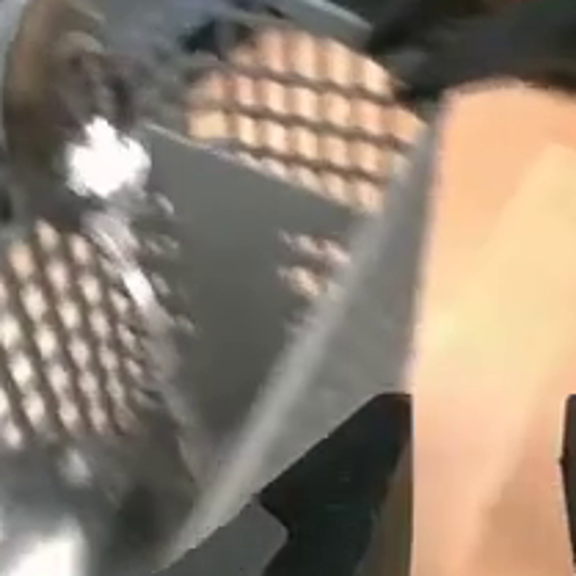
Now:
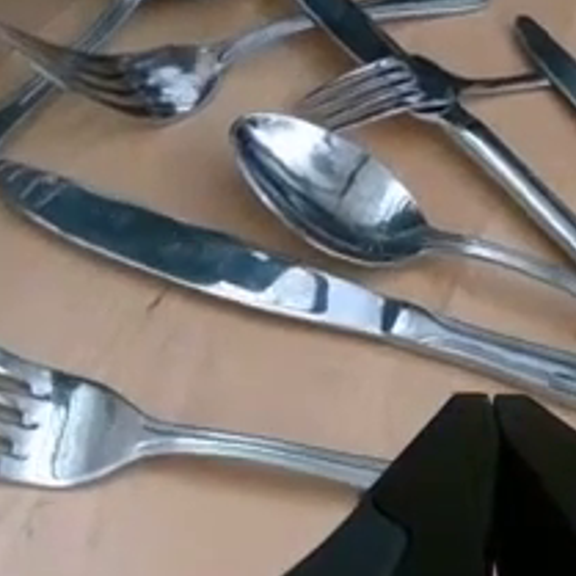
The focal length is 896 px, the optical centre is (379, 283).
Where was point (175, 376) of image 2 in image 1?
out of view
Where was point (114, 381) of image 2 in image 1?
out of view
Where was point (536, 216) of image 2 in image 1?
out of view
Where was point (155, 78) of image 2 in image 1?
out of view
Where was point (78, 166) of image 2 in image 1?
out of view
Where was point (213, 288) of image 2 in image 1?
out of view
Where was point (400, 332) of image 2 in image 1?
out of view
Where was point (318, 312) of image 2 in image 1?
out of view
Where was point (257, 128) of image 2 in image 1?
out of view
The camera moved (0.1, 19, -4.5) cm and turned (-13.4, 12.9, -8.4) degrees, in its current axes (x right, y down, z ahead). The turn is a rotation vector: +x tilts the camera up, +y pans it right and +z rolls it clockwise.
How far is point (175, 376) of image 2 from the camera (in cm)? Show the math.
In image 1: out of view, so can't triangulate
Depth by eye ~ 21.0 cm
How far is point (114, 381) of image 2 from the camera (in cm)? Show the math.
In image 1: out of view, so can't triangulate
Depth by eye ~ 20.4 cm
